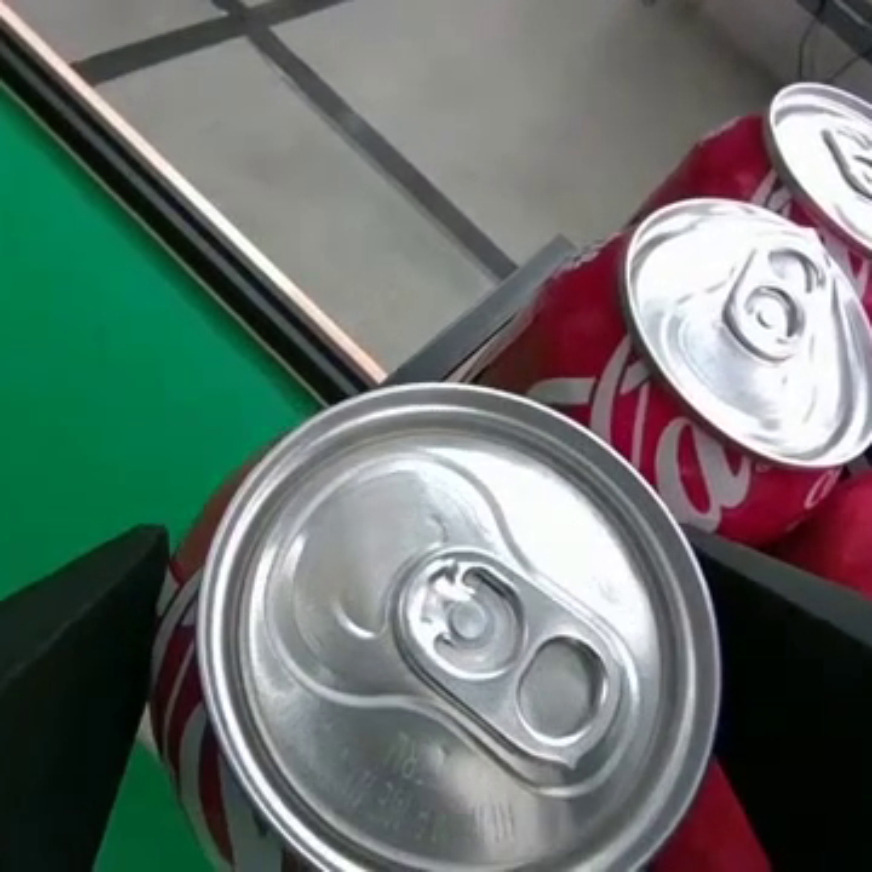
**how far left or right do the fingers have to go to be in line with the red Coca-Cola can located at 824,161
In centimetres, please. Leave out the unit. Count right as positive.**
9.2

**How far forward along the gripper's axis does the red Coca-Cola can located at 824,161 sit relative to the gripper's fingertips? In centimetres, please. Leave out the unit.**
8.4

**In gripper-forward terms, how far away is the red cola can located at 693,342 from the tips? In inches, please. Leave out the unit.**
1.1

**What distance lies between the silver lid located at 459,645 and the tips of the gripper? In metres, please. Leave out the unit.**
0.031

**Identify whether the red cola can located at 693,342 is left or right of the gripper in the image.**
right

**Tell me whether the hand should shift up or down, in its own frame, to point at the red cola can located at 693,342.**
up

